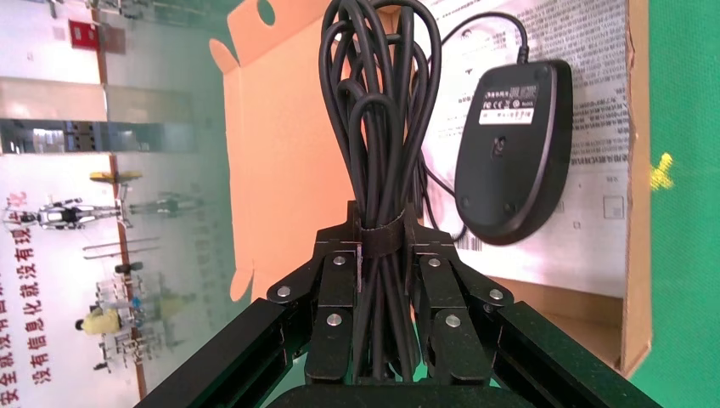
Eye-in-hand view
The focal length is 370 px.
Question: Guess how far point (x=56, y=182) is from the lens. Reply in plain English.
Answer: The camera is 174.4 inches from point (x=56, y=182).

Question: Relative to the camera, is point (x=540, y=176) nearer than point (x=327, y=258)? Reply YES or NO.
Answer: NO

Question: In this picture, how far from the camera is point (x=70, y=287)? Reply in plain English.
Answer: Maybe 176.8 inches.

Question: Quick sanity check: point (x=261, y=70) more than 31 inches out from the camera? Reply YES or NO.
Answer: NO

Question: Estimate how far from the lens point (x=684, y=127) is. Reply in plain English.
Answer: It's roughly 6.4 inches from the lens.

